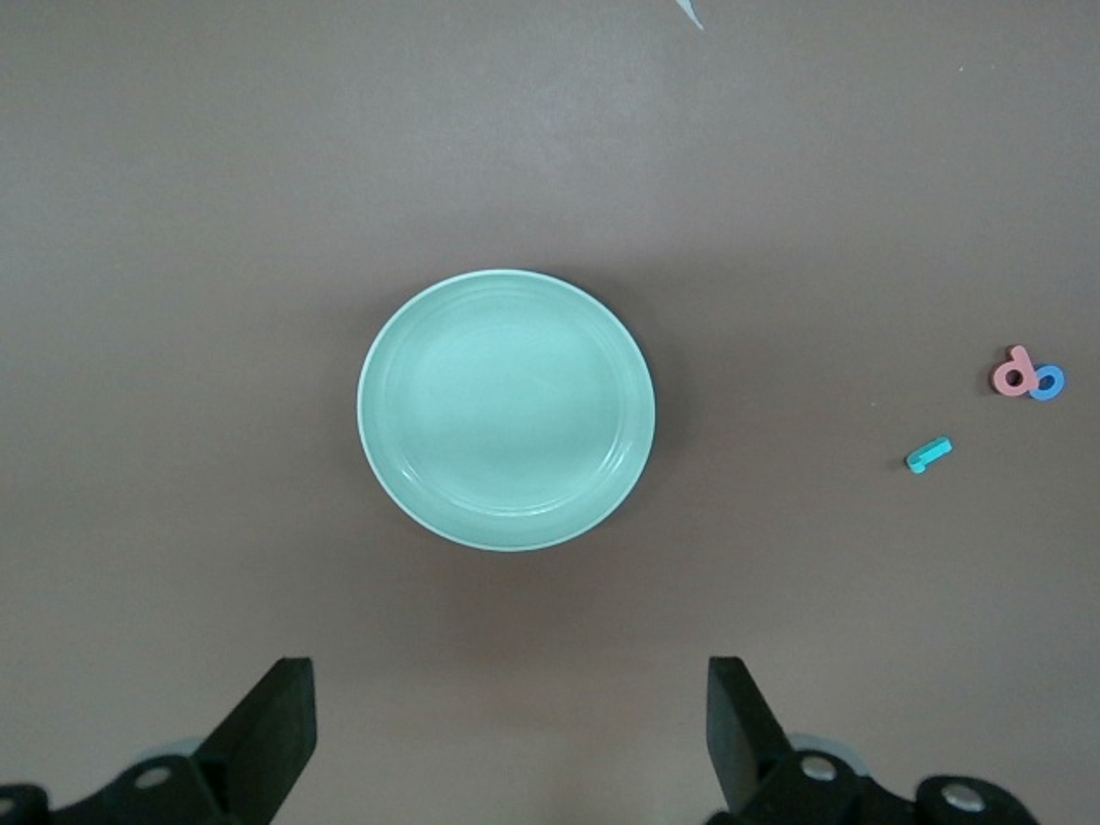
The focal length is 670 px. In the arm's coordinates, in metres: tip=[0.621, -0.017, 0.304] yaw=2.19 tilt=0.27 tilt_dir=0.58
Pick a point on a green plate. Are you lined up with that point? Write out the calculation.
Green plate: pixel (509, 411)
Going straight down, the gripper lands at: (542, 355)
Offset right in the picture ≈ -0.024 m
Offset up in the picture ≈ -0.039 m
Picture right, in the arm's axes = (cos(yaw), sin(yaw)) = (cos(2.19), sin(2.19)) = (-0.580, 0.814)
Picture up, in the arm's axes = (-sin(yaw), cos(yaw)) = (-0.814, -0.580)
Move = offset right × picture right + offset up × picture up = -0.024 × (-0.580, 0.814) + (-0.039) × (-0.814, -0.580) = (0.046, 0.003) m
Goal = tip + move = (0.621, -0.017) + (0.046, 0.003) = (0.667, -0.014) m
Length of the move = √(0.046² + 0.003²) = 0.046 m
Lined up (within 0.02 m)? 0.046 ≥ 0.02, so no
